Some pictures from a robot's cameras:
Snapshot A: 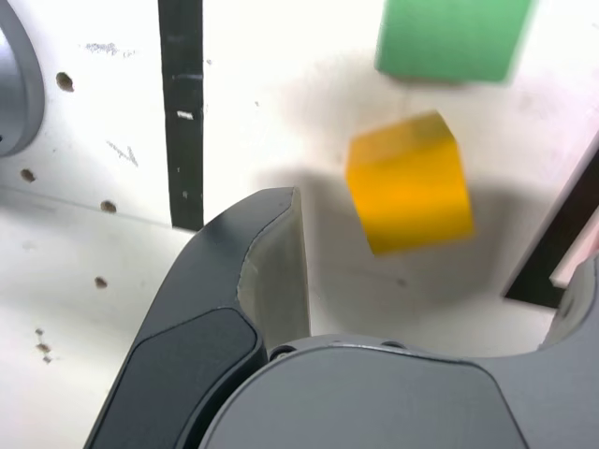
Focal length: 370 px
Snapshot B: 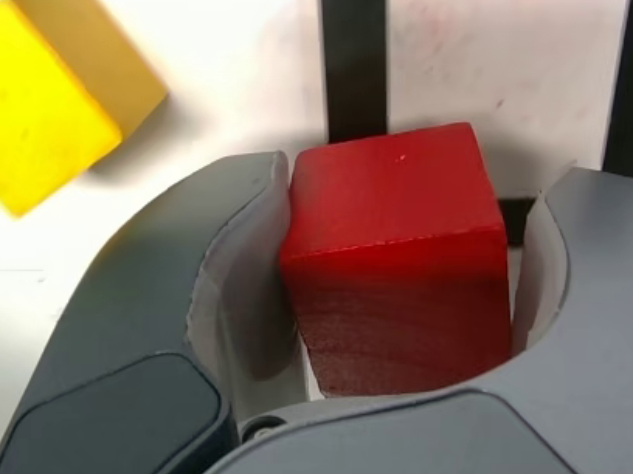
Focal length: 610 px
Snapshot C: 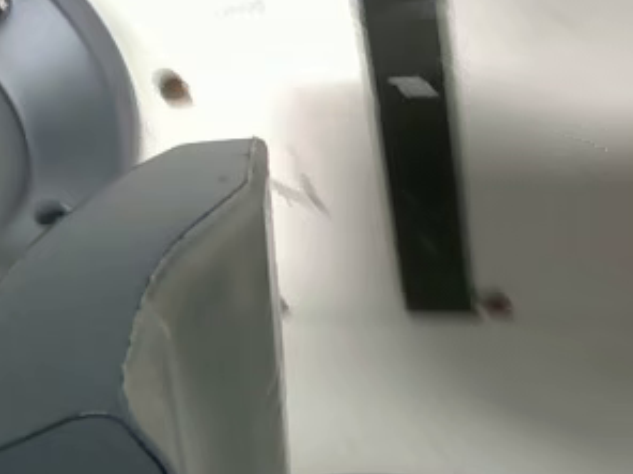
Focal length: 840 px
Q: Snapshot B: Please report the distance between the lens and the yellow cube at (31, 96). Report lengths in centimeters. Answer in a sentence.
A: The distance between the lens and the yellow cube at (31, 96) is 13.5 cm.
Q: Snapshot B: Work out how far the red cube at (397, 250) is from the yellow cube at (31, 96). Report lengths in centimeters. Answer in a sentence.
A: The yellow cube at (31, 96) lies at a distance from the red cube at (397, 250) of about 9.1 cm.
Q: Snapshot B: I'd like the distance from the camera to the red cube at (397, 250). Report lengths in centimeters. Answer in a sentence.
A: The z-distance from the camera to the red cube at (397, 250) is 10.9 cm.
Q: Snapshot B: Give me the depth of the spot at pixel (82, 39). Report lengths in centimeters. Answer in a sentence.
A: The distance between the lens and the spot at pixel (82, 39) is 14.5 cm.
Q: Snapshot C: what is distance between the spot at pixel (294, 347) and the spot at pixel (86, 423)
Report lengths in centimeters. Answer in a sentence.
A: The actual distance between the spot at pixel (294, 347) and the spot at pixel (86, 423) is close to 18.4 cm.
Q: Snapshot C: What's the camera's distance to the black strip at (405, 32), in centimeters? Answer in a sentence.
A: The distance between the lens and the black strip at (405, 32) is 19.6 cm.
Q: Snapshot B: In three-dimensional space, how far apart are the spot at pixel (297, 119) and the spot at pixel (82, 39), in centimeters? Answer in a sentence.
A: The distance of the spot at pixel (297, 119) from the spot at pixel (82, 39) is about 6.3 cm.
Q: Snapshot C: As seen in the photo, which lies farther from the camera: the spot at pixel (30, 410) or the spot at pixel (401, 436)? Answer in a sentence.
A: Out of the spot at pixel (30, 410) and the spot at pixel (401, 436), the one further from the camera is the spot at pixel (401, 436).
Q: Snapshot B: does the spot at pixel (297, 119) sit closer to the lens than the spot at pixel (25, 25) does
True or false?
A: false
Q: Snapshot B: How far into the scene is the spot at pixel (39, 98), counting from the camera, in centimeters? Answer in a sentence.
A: The distance from the camera to the spot at pixel (39, 98) is 13.6 cm.
